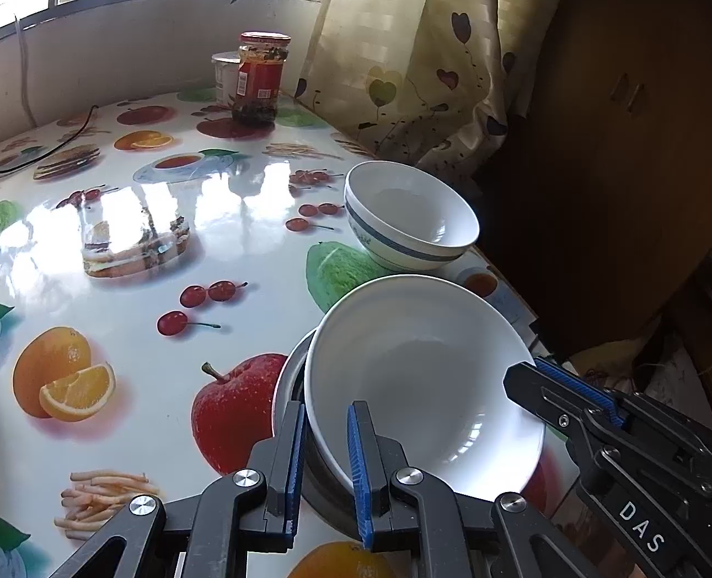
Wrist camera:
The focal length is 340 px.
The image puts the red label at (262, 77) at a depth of 14.6 inches.
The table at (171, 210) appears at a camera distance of 10.4 inches.
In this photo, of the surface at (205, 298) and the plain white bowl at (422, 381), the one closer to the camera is the plain white bowl at (422, 381).
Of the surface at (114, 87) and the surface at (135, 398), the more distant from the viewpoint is the surface at (114, 87).
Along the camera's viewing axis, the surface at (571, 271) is 32.6 inches out.
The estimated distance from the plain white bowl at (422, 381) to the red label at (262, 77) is 16.3 inches.
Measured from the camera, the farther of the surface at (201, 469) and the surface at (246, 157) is the surface at (246, 157).
